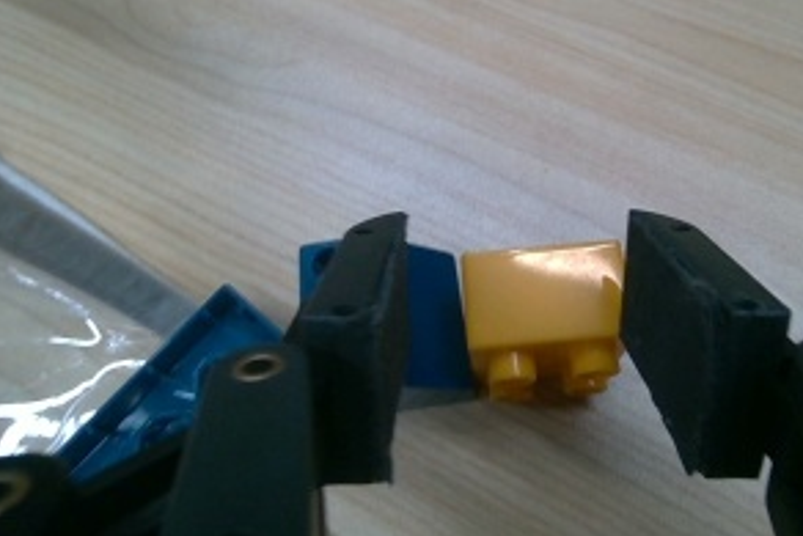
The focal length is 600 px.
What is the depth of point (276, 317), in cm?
14.7
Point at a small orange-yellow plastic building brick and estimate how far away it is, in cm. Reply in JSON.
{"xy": [543, 292], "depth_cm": 9.6}
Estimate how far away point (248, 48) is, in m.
0.188
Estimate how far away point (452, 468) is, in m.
0.129
